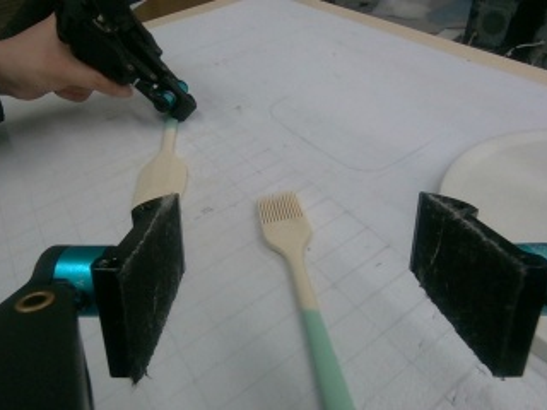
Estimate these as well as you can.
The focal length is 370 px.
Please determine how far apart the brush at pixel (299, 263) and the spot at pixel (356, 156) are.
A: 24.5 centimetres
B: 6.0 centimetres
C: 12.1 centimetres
C: 12.1 centimetres
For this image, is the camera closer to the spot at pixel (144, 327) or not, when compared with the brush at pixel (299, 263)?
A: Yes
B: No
A: Yes
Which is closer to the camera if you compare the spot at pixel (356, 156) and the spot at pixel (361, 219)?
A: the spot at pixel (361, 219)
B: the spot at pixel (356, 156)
A: the spot at pixel (361, 219)
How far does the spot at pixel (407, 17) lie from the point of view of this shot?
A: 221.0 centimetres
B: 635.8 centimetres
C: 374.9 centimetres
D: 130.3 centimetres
A: 221.0 centimetres
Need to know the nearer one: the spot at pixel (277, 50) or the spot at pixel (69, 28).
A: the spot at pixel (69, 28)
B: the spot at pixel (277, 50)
A: the spot at pixel (69, 28)
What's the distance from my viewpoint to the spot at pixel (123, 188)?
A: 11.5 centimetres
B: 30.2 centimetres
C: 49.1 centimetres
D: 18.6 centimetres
B: 30.2 centimetres
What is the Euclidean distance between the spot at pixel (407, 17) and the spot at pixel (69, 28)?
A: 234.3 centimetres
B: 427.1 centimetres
A: 234.3 centimetres
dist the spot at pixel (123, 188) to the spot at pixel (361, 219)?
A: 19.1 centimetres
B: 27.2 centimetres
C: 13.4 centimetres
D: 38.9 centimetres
A: 19.1 centimetres
